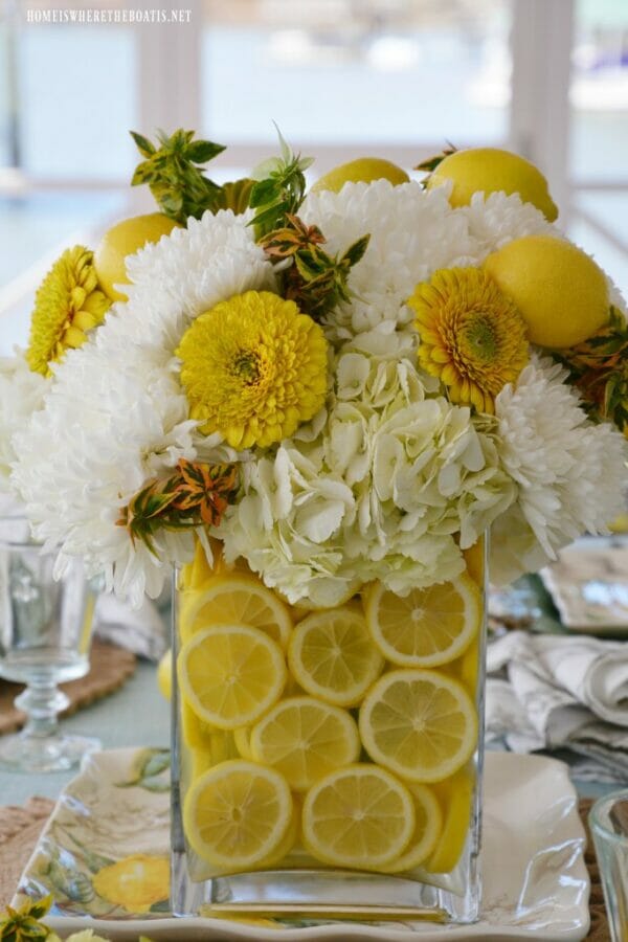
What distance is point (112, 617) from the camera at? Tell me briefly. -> Around 1.591 m.
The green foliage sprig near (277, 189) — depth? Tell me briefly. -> Looks like 0.996 m.
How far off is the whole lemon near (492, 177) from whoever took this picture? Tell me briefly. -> It's 1.079 m away.
